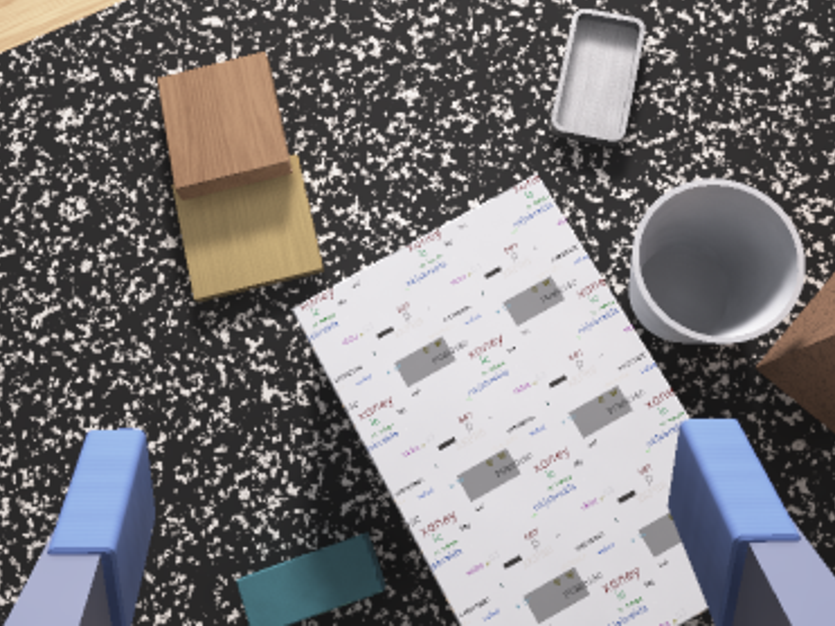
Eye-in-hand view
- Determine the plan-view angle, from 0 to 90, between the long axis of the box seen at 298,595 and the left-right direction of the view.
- Roughly 20 deg
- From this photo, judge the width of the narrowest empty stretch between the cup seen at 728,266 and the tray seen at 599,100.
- Roughly 6cm
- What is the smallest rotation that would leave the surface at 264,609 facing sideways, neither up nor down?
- Roughly 90 deg
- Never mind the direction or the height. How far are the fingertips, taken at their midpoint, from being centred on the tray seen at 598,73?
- Roughly 25cm
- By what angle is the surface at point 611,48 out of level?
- Roughly 0 deg
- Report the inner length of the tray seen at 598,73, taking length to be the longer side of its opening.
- Roughly 7cm
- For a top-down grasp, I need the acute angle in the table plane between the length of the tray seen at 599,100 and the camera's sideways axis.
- Roughly 77 deg
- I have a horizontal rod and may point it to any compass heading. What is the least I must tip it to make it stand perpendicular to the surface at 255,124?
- Roughly 81 deg
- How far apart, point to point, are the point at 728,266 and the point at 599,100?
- Roughly 12cm
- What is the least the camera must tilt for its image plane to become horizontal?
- Roughly 10 deg
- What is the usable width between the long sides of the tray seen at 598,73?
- Roughly 4cm
